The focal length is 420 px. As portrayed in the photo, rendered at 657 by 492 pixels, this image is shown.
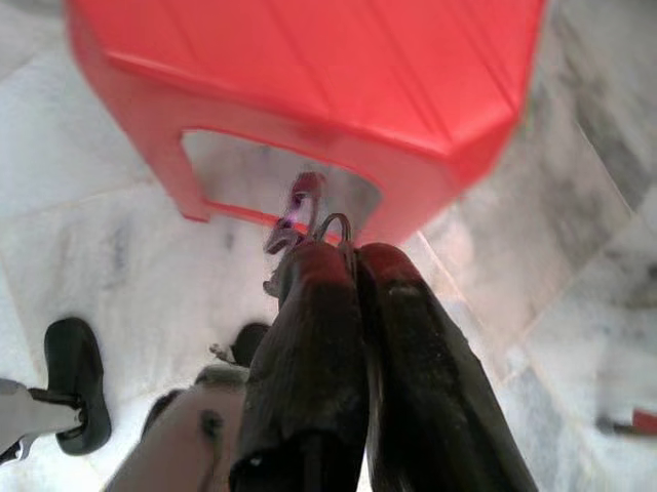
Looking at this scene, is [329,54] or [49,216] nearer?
[329,54]

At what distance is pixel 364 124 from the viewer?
0.221m

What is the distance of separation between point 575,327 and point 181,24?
74.3 cm

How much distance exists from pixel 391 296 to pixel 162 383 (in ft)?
2.127

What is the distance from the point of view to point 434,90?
0.741 feet

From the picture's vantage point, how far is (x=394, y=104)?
0.224 meters

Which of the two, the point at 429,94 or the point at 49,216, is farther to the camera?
the point at 49,216

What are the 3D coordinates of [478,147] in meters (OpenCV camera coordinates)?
(0.083, -0.051, 0.226)

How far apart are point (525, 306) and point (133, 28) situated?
0.683 metres

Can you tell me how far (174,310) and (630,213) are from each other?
2.616 ft

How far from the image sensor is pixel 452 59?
0.228 metres

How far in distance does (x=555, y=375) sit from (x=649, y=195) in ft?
1.212

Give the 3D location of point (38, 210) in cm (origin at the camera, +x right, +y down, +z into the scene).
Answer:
(-44.2, -4.7, 63.4)

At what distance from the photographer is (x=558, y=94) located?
75.6 centimetres

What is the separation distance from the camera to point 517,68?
0.231 meters

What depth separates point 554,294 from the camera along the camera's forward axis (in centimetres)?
70.5

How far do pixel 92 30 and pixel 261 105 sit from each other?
0.311ft

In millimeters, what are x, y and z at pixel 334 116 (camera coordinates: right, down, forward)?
(4, -66, 220)

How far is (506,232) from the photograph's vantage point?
70.6 cm

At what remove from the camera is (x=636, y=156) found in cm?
75.2

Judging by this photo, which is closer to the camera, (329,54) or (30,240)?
(329,54)
